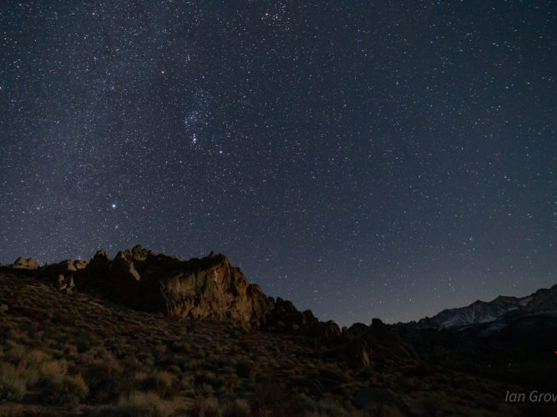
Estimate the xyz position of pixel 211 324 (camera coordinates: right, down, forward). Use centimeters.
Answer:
(-887, 1547, 3397)

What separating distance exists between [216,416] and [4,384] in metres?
4.61

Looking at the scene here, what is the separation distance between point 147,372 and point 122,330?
12.6 metres

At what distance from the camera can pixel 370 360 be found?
24130 mm

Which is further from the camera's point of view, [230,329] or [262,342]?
[230,329]

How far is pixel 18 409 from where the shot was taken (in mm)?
5084

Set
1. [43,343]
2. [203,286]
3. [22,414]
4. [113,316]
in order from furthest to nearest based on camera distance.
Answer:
[203,286]
[113,316]
[43,343]
[22,414]

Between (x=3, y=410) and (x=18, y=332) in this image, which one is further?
(x=18, y=332)

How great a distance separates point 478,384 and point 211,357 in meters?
20.7

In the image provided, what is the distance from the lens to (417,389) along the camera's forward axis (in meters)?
15.8

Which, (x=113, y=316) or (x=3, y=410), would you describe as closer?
(x=3, y=410)

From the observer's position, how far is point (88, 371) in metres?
7.83

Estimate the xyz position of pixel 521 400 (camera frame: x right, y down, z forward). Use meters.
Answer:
(14.68, 11.78, 16.04)

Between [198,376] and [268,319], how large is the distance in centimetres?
3859

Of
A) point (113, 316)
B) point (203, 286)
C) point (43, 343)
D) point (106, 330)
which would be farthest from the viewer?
point (203, 286)

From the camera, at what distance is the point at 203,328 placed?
29394mm

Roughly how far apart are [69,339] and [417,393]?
1867 cm

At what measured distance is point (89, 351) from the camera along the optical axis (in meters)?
11.1

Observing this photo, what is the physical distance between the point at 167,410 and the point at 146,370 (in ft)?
15.4

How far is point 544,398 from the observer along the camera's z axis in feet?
54.9

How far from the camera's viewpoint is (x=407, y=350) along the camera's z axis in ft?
115

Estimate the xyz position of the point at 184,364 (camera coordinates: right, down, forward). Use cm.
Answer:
(-448, 755, 1225)

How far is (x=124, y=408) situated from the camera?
5276mm
